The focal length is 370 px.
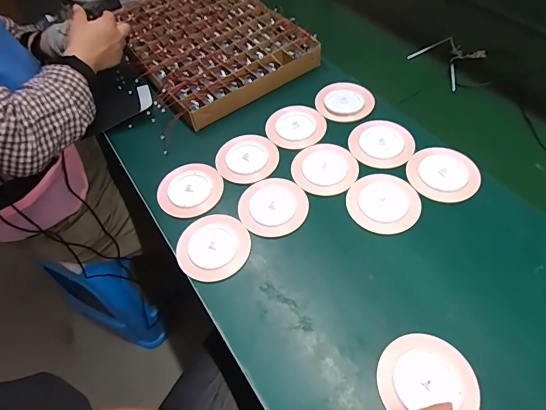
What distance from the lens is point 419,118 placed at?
24.98 inches

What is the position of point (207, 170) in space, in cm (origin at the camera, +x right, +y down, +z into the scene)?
(-10.4, -5.5, 58.9)

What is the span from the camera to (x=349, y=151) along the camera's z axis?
0.590 m

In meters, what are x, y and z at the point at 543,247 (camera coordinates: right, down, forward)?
(0.347, 0.054, 0.475)

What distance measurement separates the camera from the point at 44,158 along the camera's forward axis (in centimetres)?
52.8

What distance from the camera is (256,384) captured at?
41.3 cm

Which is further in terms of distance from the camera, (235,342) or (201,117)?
(201,117)

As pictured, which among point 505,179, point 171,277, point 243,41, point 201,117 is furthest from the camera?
point 171,277

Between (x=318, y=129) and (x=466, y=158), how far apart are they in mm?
231

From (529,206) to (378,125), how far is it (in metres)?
0.245

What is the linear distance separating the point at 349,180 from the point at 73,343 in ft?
4.100

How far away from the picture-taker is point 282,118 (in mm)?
641

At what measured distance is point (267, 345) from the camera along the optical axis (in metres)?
0.435

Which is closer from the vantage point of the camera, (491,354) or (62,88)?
(491,354)

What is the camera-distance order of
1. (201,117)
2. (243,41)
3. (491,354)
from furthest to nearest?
1. (243,41)
2. (201,117)
3. (491,354)

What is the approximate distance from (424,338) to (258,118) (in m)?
0.431

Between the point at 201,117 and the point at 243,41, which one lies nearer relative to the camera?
the point at 201,117

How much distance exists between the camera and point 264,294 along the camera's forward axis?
47.2 cm

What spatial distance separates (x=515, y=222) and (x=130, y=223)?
0.705m

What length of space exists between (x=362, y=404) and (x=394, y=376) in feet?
0.149

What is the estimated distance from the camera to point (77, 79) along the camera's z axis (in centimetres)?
55.7

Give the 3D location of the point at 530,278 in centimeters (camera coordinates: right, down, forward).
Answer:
(31.9, 9.0, 45.7)

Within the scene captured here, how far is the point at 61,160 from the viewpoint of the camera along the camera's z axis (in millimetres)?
659
